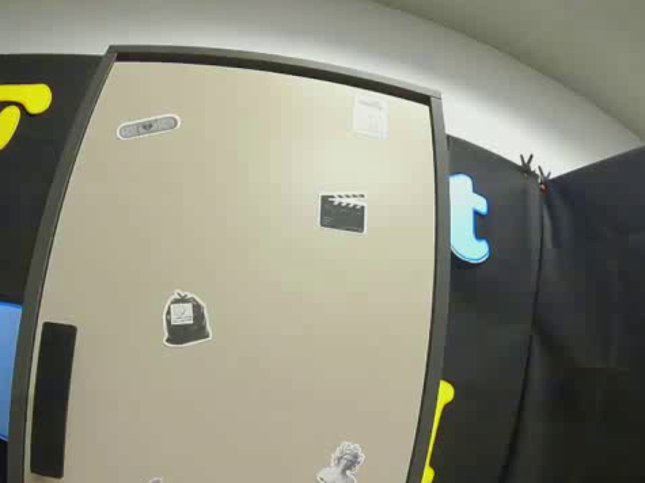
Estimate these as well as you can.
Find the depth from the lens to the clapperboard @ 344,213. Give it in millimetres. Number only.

445

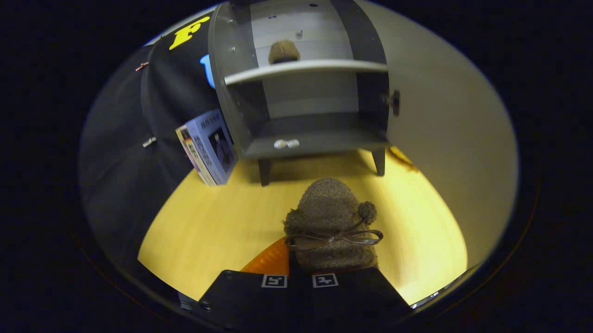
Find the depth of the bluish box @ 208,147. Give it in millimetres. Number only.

371

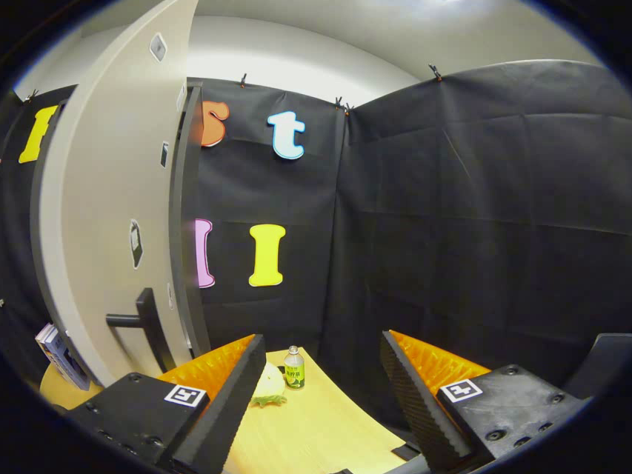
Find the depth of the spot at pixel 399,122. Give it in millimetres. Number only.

818

